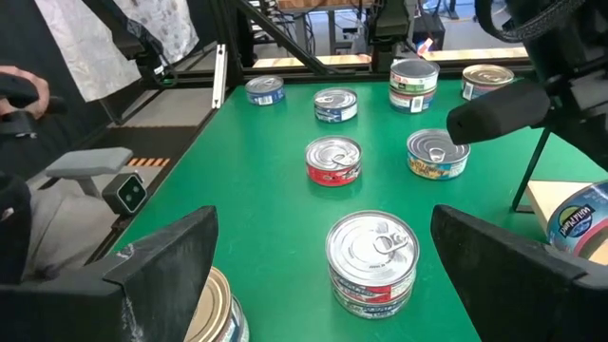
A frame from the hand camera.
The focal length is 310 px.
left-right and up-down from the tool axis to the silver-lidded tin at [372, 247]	Right by 6.0 cm, then down by 12.0 cm
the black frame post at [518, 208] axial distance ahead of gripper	24.0 cm
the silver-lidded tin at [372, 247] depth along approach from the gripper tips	15.6 cm
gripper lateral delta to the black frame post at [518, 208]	Right by 25.9 cm
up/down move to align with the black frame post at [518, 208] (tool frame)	Down by 12.2 cm
